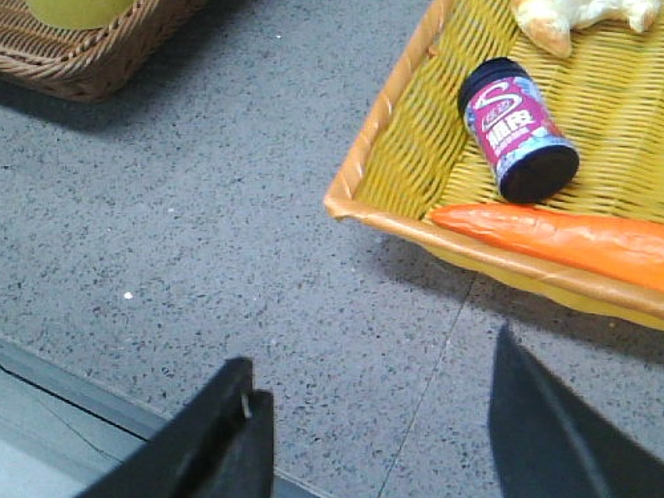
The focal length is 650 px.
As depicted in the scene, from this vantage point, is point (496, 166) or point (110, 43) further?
point (110, 43)

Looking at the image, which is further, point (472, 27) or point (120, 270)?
point (472, 27)

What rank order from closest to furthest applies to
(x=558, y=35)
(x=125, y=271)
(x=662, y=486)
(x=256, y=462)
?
(x=662, y=486) < (x=256, y=462) < (x=125, y=271) < (x=558, y=35)

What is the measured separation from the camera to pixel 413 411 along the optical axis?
32.6 cm

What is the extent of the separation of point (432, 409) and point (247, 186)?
18.5 centimetres

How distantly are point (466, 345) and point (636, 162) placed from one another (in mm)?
164

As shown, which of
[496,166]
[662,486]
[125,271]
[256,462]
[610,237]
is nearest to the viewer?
[662,486]

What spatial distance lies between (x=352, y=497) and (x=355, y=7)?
37.6 centimetres

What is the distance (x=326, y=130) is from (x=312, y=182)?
0.05 metres

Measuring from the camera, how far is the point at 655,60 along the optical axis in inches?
17.39

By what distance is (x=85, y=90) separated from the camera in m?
0.45

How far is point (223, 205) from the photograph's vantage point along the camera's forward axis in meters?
0.41

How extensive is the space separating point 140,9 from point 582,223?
306mm

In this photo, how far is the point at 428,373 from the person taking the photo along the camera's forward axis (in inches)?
13.27

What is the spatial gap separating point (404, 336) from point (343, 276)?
0.05m

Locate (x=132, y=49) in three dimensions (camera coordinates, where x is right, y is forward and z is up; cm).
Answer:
(-13.8, 45.6, 13.8)

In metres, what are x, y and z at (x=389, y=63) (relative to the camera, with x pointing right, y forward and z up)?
(0.043, 0.478, 0.138)

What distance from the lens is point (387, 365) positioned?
342 mm

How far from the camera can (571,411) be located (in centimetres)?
8.8

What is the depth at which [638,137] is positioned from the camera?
40.6 centimetres

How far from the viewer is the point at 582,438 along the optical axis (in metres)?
0.08

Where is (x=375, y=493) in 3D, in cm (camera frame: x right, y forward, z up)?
(2.0, 30.7, -11.2)

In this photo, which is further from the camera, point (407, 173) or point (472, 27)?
point (472, 27)
